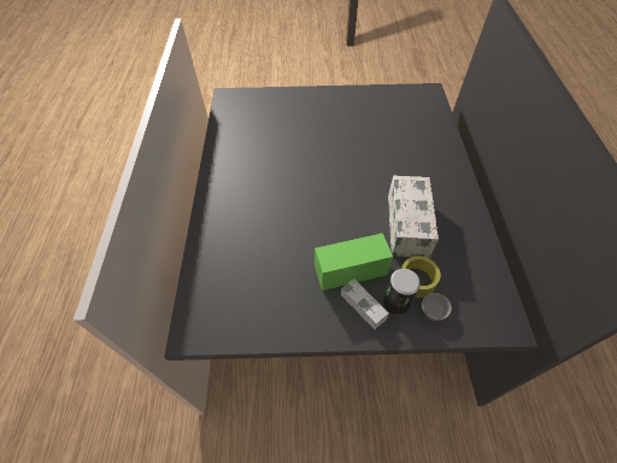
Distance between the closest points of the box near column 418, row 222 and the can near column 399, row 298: 10.5 centimetres
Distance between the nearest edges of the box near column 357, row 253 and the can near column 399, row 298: 4.7 centimetres
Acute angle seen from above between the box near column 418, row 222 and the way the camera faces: 5°
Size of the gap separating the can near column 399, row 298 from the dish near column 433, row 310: 2.5 centimetres
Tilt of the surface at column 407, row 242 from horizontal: 88°
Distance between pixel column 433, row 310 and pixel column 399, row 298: 13.7 centimetres
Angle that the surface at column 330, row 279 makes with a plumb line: 0°
